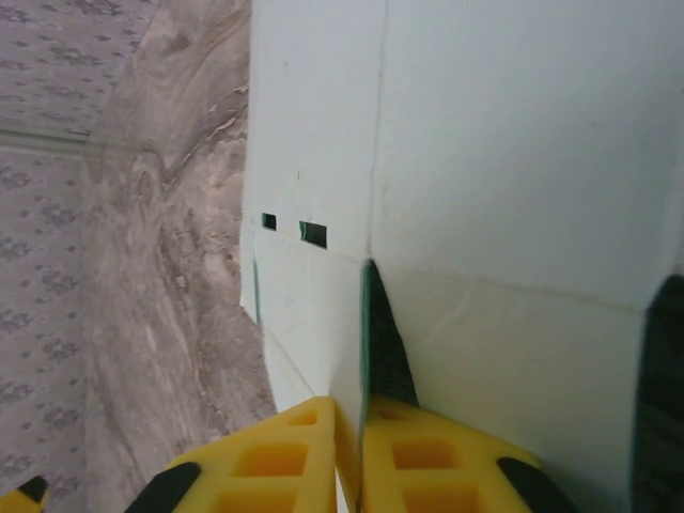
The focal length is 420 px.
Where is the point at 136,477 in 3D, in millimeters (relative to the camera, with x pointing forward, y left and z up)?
(395, 198, -210)

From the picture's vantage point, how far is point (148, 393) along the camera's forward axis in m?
0.351

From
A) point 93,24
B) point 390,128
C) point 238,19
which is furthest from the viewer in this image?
point 93,24

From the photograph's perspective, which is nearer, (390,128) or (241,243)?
(390,128)

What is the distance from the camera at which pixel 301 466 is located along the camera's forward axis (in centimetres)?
6.6

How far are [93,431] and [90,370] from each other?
88 mm

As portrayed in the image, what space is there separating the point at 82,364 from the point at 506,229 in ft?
2.719

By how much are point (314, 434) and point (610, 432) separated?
0.148 feet

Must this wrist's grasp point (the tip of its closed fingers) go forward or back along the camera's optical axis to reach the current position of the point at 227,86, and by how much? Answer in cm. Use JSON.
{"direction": "forward", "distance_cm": 12.1}

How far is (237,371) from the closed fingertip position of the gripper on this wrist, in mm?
129

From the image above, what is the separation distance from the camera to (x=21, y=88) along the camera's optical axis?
0.527 metres

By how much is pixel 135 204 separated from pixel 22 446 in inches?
21.97

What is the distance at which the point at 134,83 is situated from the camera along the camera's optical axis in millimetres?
378

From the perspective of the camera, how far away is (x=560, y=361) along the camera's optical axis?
0.062m

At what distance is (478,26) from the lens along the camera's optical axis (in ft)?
0.232

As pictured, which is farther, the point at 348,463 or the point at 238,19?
the point at 238,19

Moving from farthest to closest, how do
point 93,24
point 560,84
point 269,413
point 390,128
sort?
point 93,24 → point 269,413 → point 390,128 → point 560,84

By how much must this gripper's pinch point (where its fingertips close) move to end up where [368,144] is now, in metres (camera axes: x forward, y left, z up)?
(0.002, -0.005, 0.061)

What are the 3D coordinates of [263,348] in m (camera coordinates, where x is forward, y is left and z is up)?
(0.187, 0.036, -0.041)

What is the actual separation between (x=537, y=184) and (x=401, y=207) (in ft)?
0.093

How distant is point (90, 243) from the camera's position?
0.610 m

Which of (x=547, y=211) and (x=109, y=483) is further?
(x=109, y=483)

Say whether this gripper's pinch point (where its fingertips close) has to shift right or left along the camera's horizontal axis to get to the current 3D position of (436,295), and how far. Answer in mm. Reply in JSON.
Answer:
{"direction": "right", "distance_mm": 17}

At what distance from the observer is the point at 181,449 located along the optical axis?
0.933ft

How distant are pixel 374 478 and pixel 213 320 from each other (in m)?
0.190

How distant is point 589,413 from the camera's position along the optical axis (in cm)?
5.9

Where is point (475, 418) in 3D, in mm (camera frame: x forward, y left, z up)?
(74, -24, -29)
